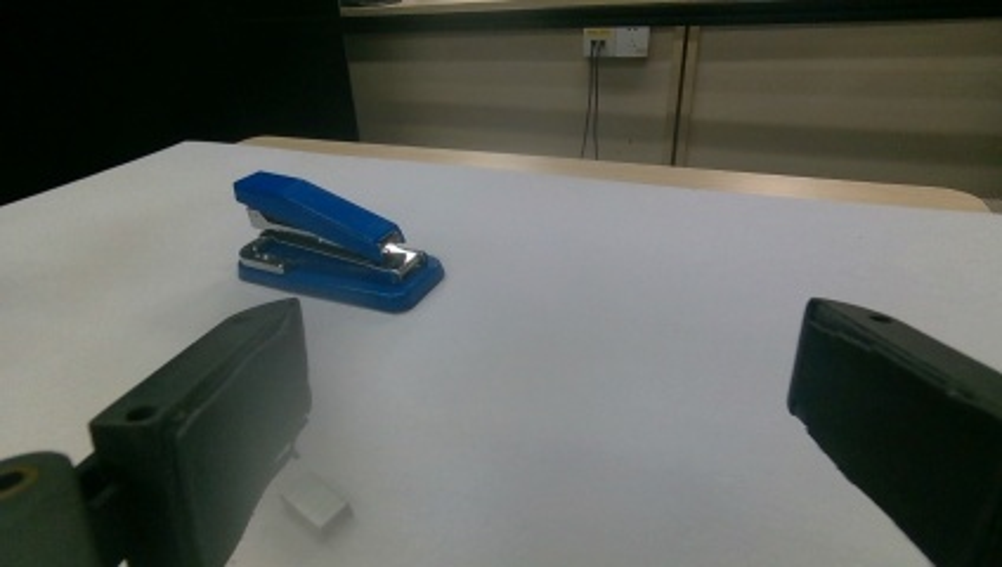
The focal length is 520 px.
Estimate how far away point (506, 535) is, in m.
0.169
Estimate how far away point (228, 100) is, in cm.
104.2
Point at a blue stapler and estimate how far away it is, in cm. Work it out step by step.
Position in the image: (329, 253)
Edge pixels: (325, 295), (345, 201)
Size in the image = sqrt((345 - 325)^2 + (295 - 201)^2) = 96 px
Physical size: about 5.6 cm
Distance from the camera = focal length * physical size / size in the image = 520 * 5.6 / 96 = 30.3 cm
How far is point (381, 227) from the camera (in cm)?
29.2
